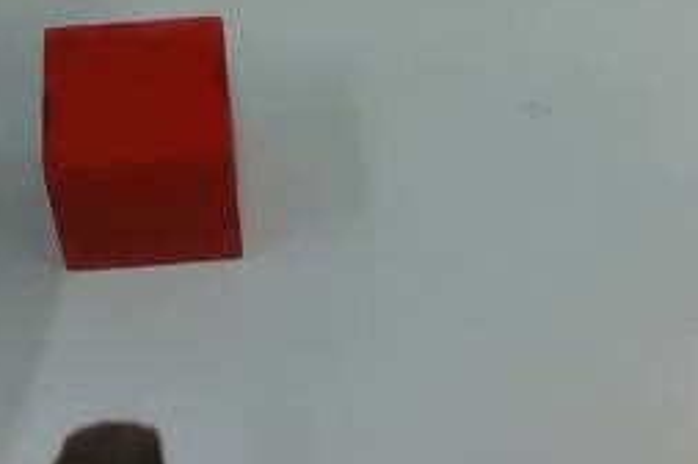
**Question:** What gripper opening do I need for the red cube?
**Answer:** around 2 inches

